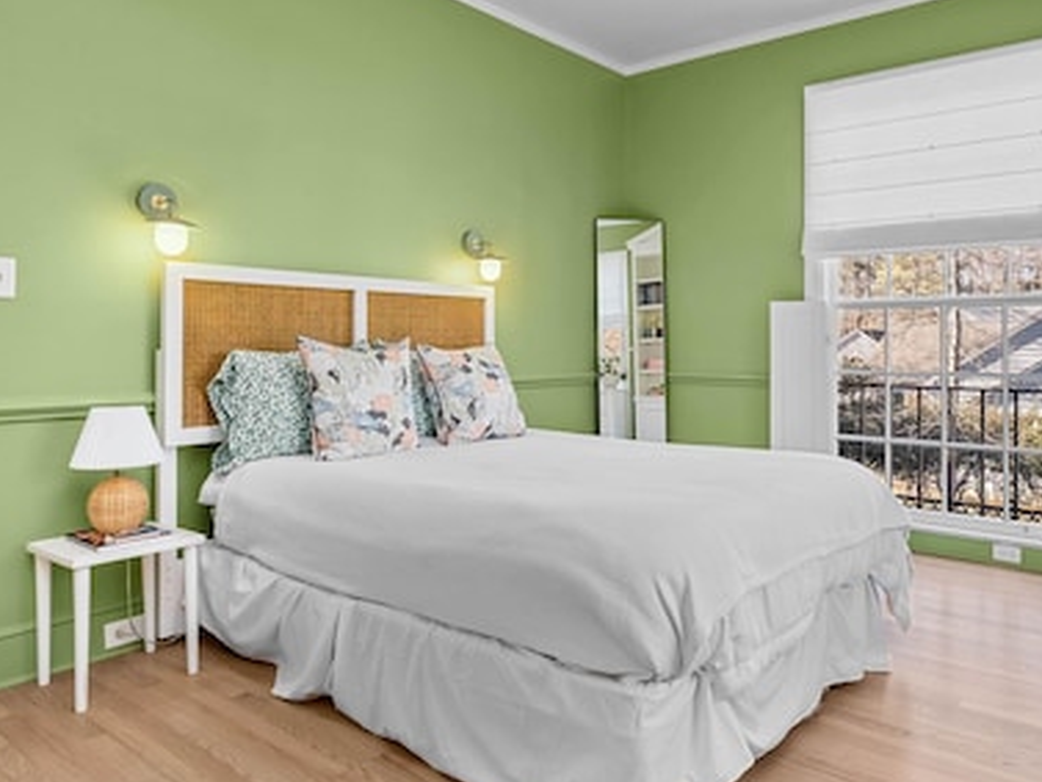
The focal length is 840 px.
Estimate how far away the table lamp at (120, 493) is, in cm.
254.3
